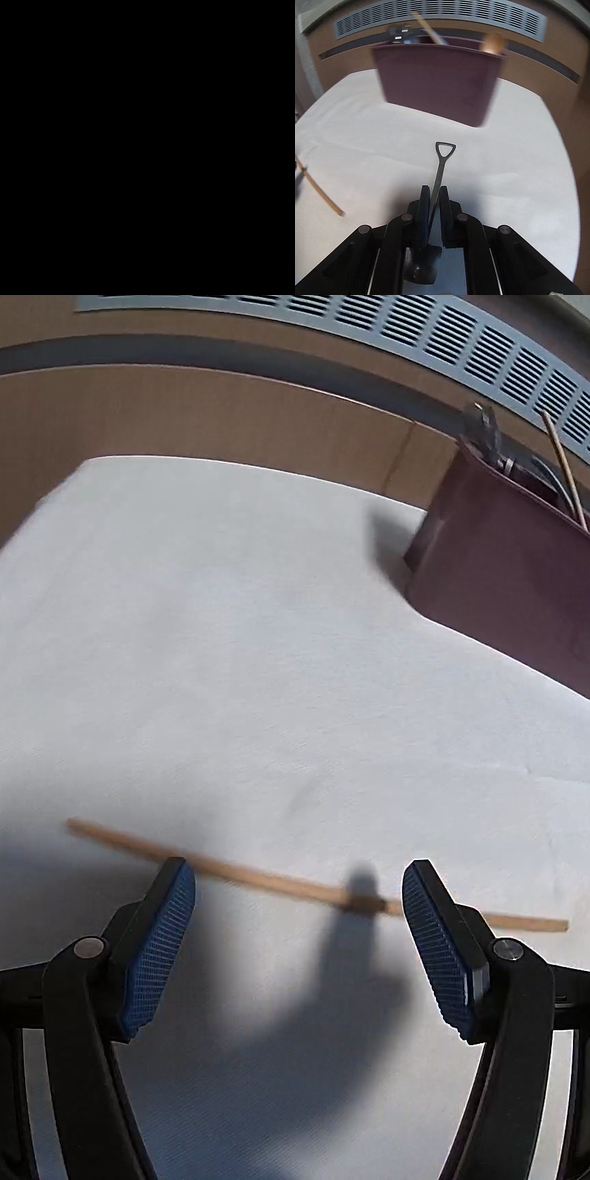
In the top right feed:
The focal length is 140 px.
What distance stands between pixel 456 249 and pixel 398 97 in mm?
222

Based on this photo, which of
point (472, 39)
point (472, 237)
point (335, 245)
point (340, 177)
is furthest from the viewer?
point (472, 39)

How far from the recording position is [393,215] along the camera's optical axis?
4.54 inches

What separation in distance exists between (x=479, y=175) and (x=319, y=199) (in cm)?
19.6

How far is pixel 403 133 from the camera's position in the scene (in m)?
0.180

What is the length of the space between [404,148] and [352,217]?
103mm

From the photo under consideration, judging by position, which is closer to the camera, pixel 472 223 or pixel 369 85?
pixel 472 223

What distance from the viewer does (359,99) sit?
0.238m

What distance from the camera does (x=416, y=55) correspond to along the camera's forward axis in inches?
5.58

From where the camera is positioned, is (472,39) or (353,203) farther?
(472,39)

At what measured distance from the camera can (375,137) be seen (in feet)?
0.572

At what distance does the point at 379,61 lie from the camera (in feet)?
0.544

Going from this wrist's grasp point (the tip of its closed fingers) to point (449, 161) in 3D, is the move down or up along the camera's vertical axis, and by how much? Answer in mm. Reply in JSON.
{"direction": "up", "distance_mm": 27}

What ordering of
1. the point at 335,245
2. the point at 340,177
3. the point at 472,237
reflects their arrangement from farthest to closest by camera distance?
the point at 340,177, the point at 335,245, the point at 472,237

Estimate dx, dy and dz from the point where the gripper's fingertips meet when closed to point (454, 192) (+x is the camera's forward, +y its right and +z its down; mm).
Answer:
(7, 19, 2)

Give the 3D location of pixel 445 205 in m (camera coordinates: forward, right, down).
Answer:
(0.092, 0.003, 0.041)

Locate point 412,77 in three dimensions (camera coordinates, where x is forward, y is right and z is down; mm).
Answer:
(171, -40, -97)

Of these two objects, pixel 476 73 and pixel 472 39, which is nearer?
pixel 476 73

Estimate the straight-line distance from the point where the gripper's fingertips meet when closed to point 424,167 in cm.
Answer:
3.4

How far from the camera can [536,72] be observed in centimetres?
25.9

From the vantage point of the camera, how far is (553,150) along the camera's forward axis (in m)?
0.175

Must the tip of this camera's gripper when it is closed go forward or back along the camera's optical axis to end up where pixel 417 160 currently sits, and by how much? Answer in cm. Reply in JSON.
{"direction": "forward", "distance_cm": 2.8}

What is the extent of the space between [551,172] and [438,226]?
16.6 cm

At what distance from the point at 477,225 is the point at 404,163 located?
10.8 cm

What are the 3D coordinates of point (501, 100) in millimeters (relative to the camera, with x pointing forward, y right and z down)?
(246, 117, -93)

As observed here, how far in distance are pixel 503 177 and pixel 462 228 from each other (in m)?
0.095

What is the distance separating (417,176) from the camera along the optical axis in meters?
0.143
